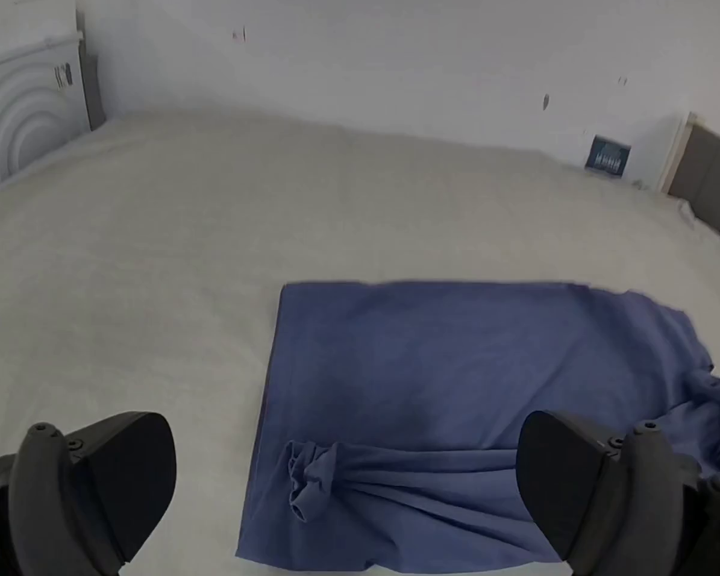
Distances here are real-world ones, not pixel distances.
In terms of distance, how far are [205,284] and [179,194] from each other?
249mm

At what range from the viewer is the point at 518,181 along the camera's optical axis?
73.7cm

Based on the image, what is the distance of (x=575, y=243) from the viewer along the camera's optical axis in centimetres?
55.1

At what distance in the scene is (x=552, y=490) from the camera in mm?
71

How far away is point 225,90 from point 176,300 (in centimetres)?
91.2

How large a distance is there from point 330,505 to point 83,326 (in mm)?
322

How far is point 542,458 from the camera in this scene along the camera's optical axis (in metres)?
0.079

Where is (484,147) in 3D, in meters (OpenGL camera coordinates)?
(0.398, 0.434, -0.969)

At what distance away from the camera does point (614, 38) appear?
686 millimetres

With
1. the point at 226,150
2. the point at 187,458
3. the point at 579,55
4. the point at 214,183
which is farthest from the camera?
the point at 579,55

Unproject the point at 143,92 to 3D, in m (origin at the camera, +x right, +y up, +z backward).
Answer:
(-0.795, 0.698, -0.942)

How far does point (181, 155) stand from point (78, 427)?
24.23 inches

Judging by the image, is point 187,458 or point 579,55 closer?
point 187,458

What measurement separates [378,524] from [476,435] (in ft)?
0.385

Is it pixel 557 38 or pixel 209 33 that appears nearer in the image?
pixel 557 38

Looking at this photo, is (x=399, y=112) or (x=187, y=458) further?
(x=399, y=112)

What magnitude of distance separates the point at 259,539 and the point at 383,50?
1092 mm

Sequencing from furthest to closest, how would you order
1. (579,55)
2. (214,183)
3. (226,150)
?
(579,55), (226,150), (214,183)

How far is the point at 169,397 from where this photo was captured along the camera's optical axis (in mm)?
275

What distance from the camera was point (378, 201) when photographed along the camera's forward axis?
0.575 meters

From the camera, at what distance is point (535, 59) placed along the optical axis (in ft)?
2.609

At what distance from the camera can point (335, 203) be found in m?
0.555

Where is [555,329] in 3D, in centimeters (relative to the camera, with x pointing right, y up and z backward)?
(24.4, -5.7, -38.4)
